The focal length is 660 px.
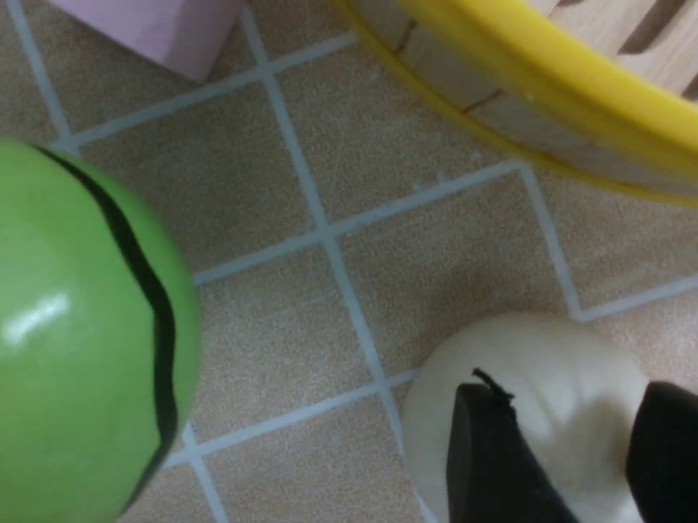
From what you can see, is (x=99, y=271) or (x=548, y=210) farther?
(x=548, y=210)

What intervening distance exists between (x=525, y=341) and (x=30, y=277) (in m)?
0.092

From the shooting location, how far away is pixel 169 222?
15.3 centimetres

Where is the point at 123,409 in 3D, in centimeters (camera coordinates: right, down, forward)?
(-3.5, 2.3, 10.0)

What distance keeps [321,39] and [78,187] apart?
74mm

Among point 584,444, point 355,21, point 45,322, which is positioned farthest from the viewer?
point 355,21

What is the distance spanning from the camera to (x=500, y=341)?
0.135 m

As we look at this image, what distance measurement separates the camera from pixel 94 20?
144 millimetres

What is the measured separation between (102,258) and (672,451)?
0.091m

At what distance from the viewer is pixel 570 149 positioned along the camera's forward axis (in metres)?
0.133

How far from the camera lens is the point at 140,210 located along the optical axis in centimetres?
11.1

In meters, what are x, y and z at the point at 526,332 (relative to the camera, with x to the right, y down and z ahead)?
(0.036, 0.014, 0.136)

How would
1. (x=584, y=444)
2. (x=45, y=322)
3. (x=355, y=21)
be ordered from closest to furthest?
1. (x=45, y=322)
2. (x=584, y=444)
3. (x=355, y=21)

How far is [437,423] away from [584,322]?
46 millimetres

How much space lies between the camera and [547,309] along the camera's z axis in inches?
6.23

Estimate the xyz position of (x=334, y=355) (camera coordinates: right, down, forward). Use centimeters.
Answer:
(-0.3, 2.3, 15.8)

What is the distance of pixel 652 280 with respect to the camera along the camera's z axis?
0.521 ft

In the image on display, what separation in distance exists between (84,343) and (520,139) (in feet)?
0.323

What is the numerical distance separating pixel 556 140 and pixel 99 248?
0.087 m

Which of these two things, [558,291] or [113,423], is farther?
[558,291]

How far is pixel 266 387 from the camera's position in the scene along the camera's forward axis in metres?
0.158

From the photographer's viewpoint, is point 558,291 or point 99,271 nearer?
point 99,271

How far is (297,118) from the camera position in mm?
152
